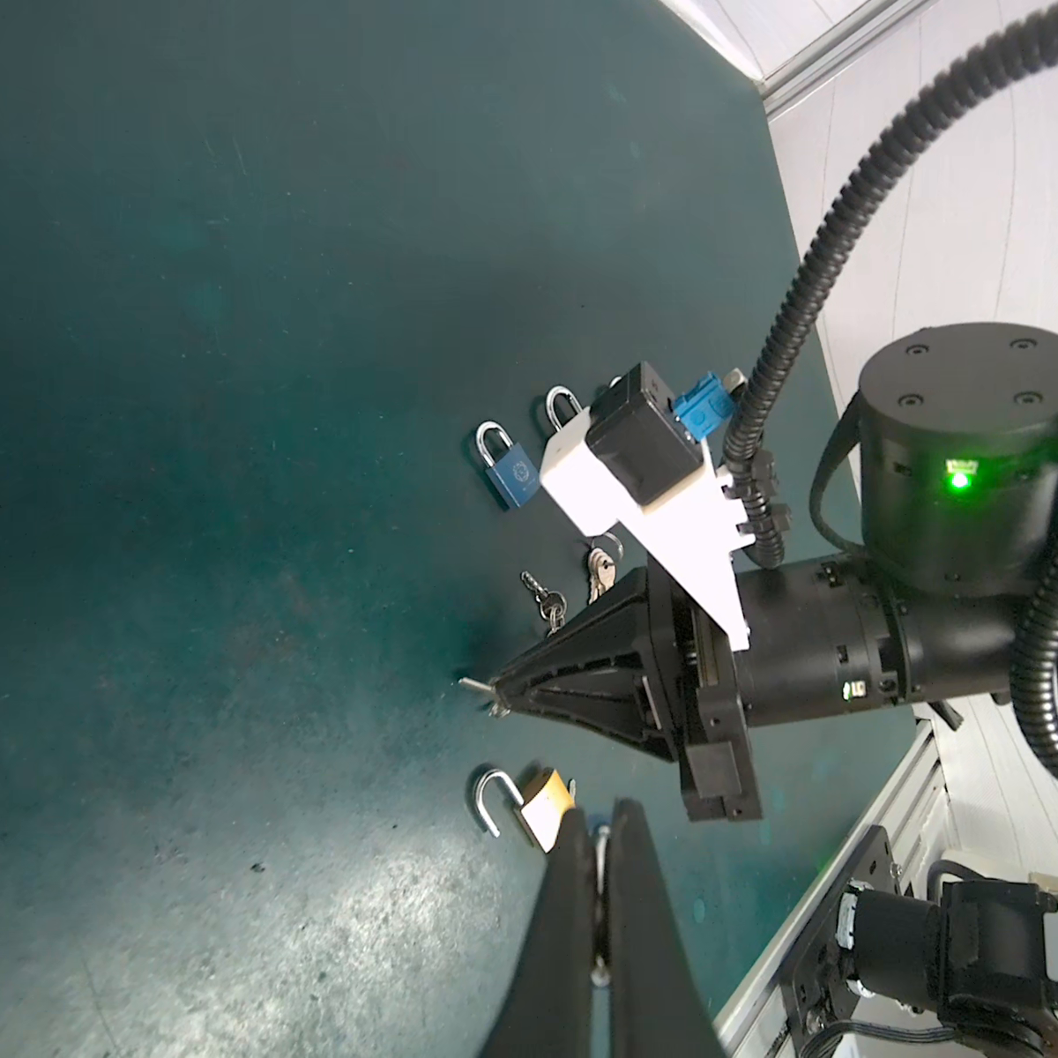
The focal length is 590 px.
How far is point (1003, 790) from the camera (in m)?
0.651
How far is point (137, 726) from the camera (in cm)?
18.4
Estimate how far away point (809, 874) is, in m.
0.444
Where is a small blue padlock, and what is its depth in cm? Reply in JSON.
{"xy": [510, 472], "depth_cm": 29.9}
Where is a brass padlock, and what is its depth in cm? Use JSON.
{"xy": [540, 806], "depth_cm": 27.4}
